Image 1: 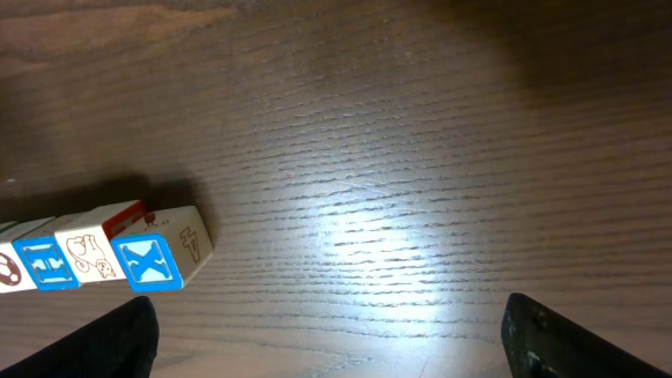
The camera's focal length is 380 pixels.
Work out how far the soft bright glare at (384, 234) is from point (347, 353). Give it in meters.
~0.077 metres.

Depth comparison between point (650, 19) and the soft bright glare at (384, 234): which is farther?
The soft bright glare at (384, 234).

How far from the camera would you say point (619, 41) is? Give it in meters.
~0.130 metres.

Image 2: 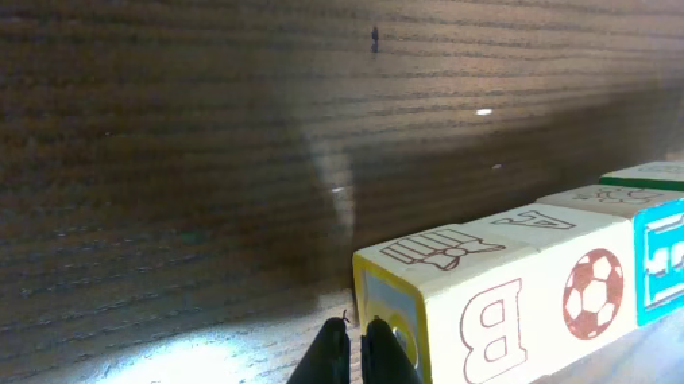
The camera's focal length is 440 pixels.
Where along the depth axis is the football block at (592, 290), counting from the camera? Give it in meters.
~0.100 metres.

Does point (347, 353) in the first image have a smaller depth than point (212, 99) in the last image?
No.

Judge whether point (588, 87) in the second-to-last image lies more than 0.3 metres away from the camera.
No.

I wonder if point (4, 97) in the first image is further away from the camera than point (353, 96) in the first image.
Yes.

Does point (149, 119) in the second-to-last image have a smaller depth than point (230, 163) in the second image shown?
No.

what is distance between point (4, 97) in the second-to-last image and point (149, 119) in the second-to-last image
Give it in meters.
~0.084 metres.

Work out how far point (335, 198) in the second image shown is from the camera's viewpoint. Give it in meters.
~0.096 metres.

